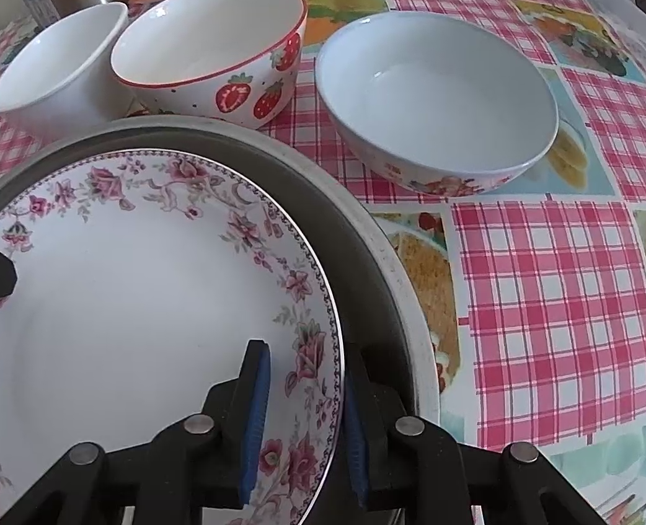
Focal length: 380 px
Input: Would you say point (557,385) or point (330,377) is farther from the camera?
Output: Point (557,385).
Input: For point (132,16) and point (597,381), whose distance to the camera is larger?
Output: Point (132,16).
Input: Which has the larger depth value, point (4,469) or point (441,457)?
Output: Point (4,469).
